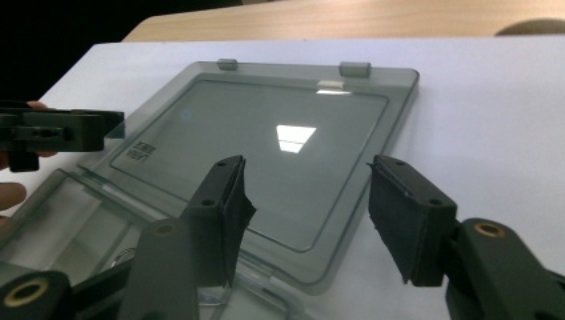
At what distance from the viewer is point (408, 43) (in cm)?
19.5

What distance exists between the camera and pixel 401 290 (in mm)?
117

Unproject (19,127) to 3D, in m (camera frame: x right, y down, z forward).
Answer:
(-0.180, -0.022, 0.198)

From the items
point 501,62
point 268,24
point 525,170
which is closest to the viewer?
point 525,170

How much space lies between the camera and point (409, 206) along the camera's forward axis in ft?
0.244

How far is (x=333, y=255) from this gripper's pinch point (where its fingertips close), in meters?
0.047

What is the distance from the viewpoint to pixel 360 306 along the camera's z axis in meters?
0.119

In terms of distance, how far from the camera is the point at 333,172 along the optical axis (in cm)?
16.0

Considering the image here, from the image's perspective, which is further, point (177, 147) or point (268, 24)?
point (268, 24)

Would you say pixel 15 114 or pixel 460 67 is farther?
pixel 15 114

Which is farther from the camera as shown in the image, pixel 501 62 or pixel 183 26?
pixel 183 26

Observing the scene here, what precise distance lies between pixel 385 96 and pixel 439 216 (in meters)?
0.122

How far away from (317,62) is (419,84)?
78 millimetres

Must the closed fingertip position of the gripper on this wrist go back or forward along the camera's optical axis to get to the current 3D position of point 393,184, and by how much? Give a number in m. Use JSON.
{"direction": "back", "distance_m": 0.029}

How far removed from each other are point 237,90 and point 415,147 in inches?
5.73

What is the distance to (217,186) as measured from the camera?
3.17 inches

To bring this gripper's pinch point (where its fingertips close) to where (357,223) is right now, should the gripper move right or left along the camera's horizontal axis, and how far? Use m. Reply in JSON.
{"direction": "right", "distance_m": 0.028}

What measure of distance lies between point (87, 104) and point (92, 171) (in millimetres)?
128

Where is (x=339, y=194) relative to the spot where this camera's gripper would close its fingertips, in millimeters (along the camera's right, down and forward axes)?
(21, 11, 39)

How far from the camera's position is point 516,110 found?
0.140m

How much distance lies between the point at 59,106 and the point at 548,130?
1.565ft

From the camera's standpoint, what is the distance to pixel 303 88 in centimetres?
20.7

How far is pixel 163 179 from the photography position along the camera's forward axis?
21.1 cm

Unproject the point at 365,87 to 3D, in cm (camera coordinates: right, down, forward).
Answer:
(5.4, -4.6, 18.6)

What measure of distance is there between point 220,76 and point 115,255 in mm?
162

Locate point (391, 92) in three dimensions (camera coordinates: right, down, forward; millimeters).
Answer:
(66, -41, 176)

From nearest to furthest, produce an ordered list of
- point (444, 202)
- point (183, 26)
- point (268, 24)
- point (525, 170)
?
point (444, 202), point (525, 170), point (268, 24), point (183, 26)
